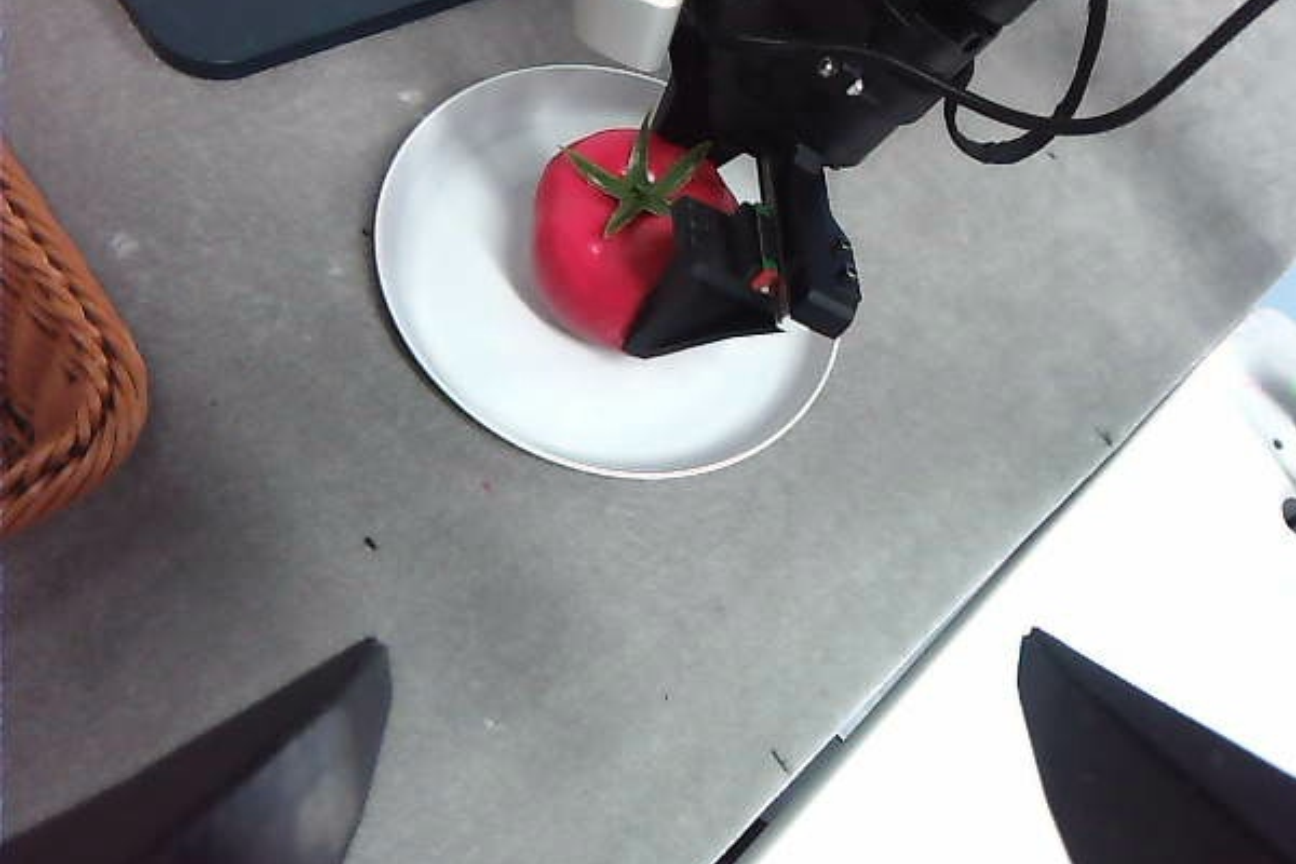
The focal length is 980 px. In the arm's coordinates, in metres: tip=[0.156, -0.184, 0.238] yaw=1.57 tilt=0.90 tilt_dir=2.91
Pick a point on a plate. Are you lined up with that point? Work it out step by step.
Plate: pixel (478, 359)
Where the gripper would land if lowered vertically: (517, 849)
Gap right in the image ≈ -0.032 m
Gap up in the image ≈ 0.162 m
Image right, in the arm's axes = (cos(yaw), sin(yaw)) = (cos(1.57), sin(1.57)) = (0.001, 1.000)
Image up, in the arm's axes = (-sin(yaw), cos(yaw)) = (-1.000, 0.001)
Move = gap right × image right + gap up × image up = -0.032 × (0.001, 1.000) + 0.162 × (-1.000, 0.001) = (-0.162, -0.032) m
New position = tip + move = (0.156, -0.184) + (-0.162, -0.032) = (-0.006, -0.216) m
Distance to move = √((-0.162)² + (-0.032)²) = 0.165 m
Lined up (within 0.02 m)? 0.165 ≥ 0.02, so no
